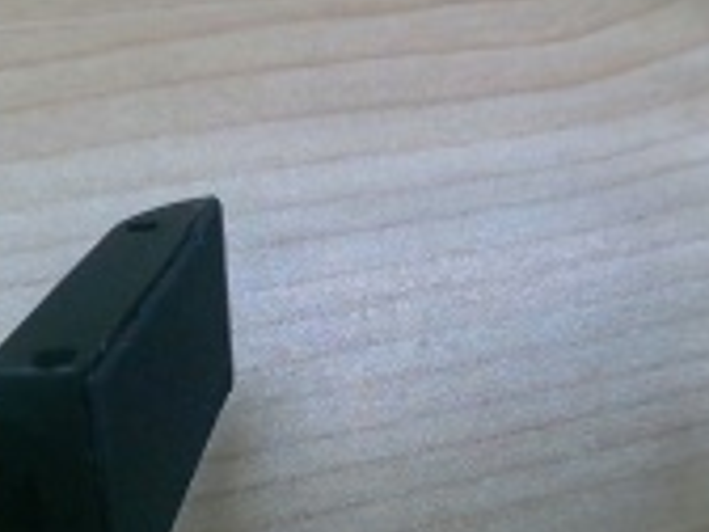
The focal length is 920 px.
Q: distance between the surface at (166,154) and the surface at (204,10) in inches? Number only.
1.1

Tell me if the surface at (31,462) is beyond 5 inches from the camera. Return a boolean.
false

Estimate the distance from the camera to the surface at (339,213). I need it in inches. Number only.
5.2

